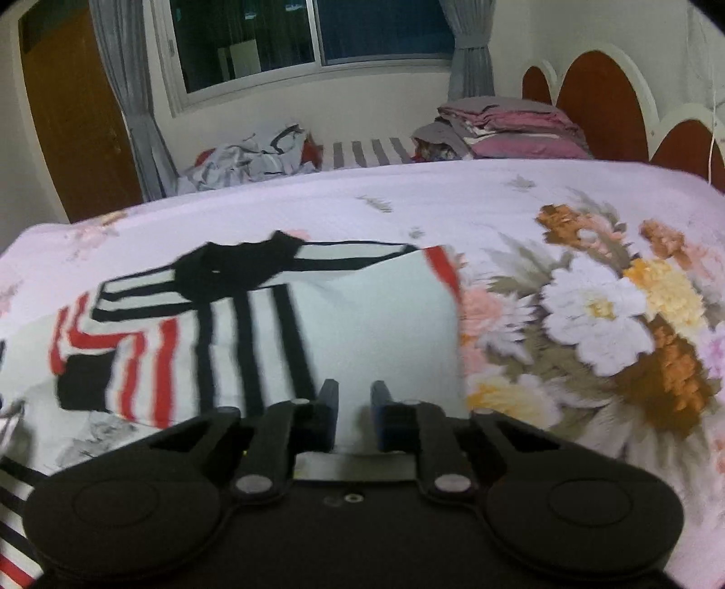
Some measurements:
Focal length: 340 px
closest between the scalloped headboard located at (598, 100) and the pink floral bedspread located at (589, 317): the pink floral bedspread
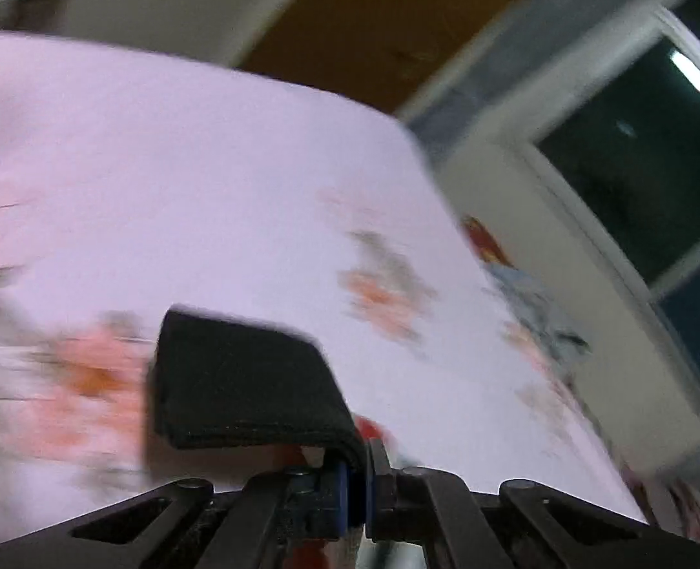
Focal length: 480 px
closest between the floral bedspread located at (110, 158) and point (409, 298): the floral bedspread located at (110, 158)
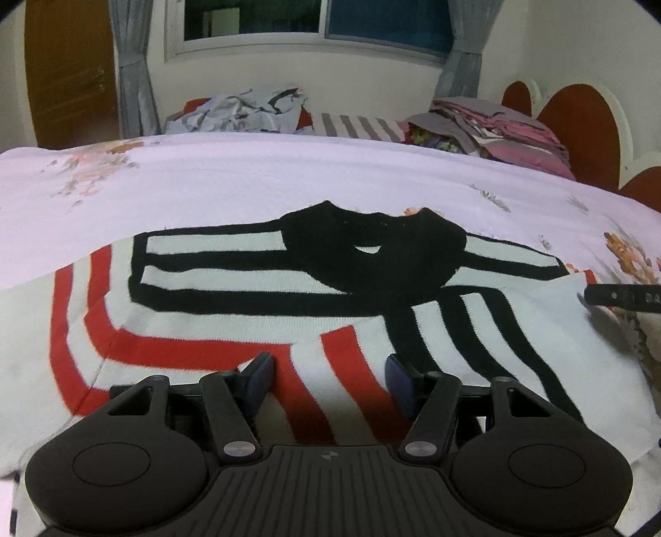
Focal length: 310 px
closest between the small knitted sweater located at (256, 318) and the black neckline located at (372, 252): the small knitted sweater
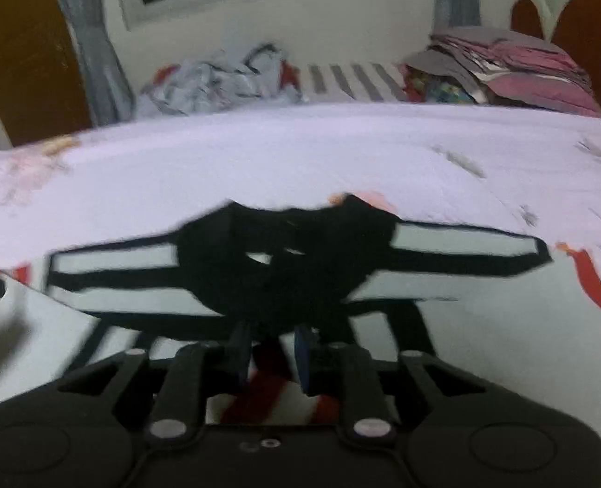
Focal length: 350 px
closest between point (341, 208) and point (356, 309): point (356, 309)
